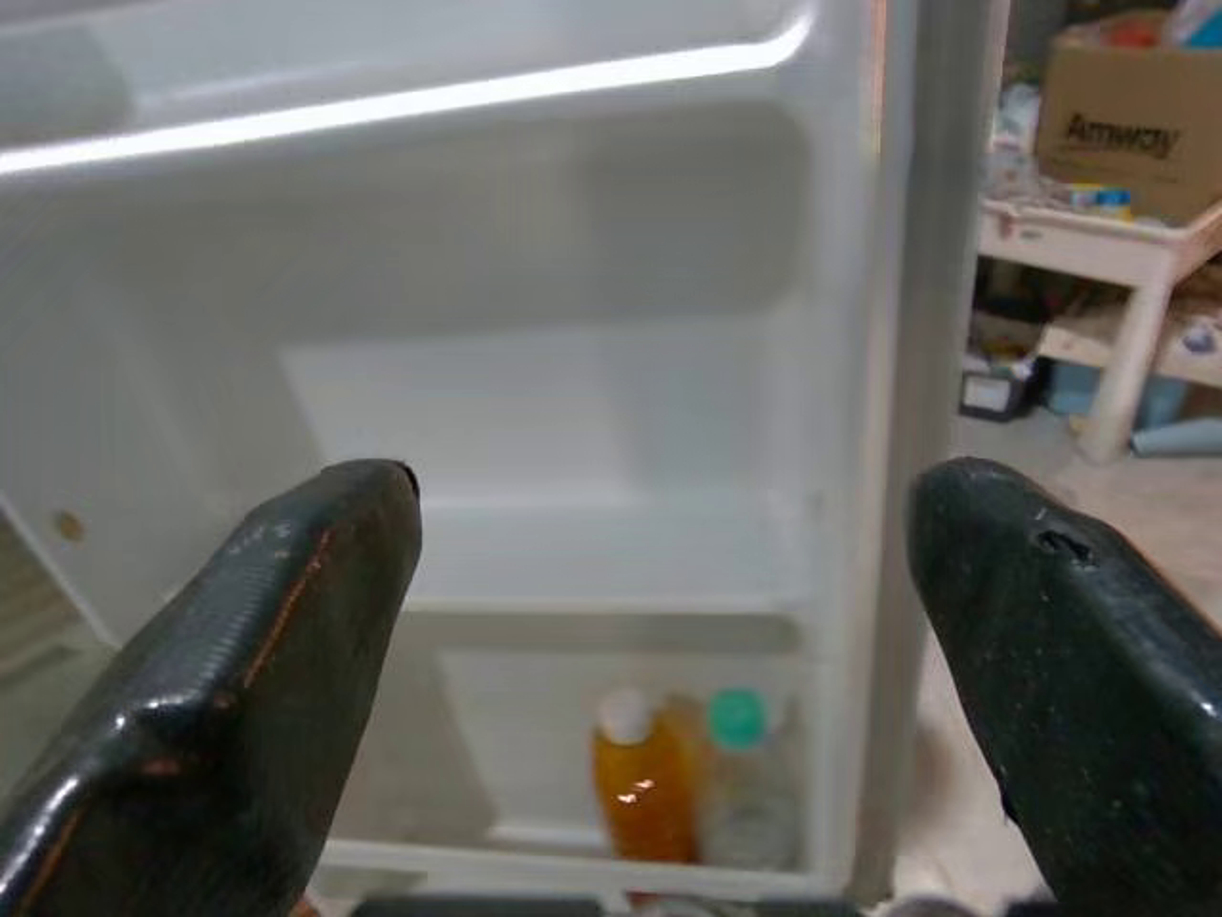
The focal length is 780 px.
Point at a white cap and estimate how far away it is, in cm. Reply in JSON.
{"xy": [625, 711], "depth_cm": 47.5}
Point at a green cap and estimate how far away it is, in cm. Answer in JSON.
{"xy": [736, 707], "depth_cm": 44.1}
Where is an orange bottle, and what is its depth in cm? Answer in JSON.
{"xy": [642, 788], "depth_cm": 48.4}
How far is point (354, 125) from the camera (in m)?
0.23
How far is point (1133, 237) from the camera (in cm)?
116.2
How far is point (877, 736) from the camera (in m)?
0.37
